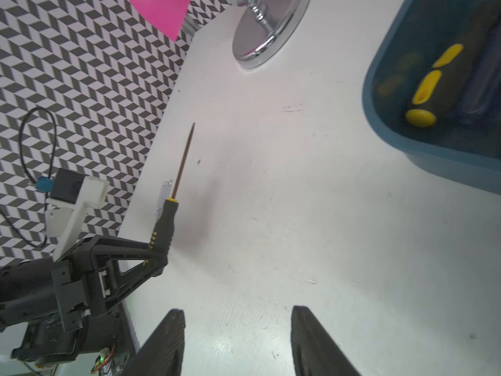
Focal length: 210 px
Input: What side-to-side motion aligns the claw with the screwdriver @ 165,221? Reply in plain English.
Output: The lateral move that lines the hand up with the screwdriver @ 165,221 is 7.8cm left.
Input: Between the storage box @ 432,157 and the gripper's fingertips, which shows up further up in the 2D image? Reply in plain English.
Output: In the 2D image, the storage box @ 432,157 appears further up.
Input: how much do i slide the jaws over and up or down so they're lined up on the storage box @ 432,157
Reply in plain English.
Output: Aligning the claw with the storage box @ 432,157 in the gripper's own frame takes 9.3cm right and 5.6cm up.
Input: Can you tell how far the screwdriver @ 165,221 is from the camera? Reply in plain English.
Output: The distance from the camera to the screwdriver @ 165,221 is 27.5cm.
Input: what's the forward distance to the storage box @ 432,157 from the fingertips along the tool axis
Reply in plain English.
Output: Along where the gripper points, the separation between its tips and the storage box @ 432,157 is 3.5cm.
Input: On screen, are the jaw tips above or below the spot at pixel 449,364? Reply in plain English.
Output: The jaw tips appear above the spot at pixel 449,364 in the photo.
